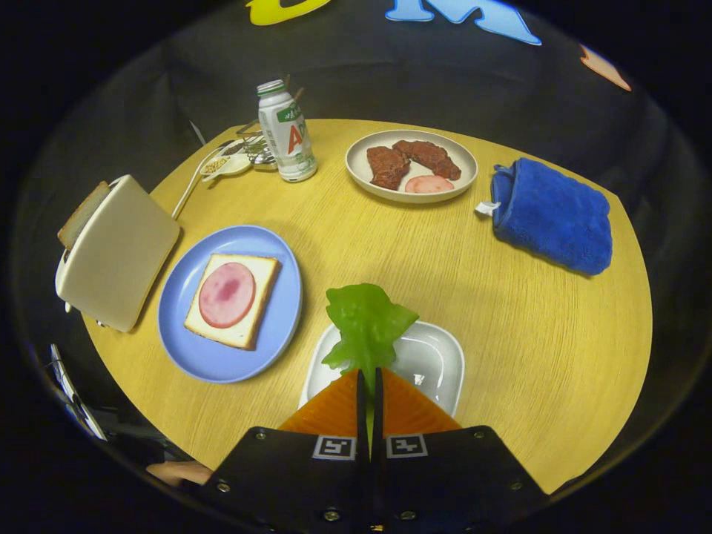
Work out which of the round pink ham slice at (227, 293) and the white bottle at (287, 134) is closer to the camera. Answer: The round pink ham slice.
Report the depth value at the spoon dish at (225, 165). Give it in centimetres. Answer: Approx. 41.1 cm.
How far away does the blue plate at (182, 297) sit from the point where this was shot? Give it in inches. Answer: Approx. 10.1 in.
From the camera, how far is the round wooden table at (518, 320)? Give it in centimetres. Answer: Approx. 20.5 cm.
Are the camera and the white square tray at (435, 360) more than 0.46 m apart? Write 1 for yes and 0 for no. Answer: 0
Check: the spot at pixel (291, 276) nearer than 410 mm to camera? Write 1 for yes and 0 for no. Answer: 1
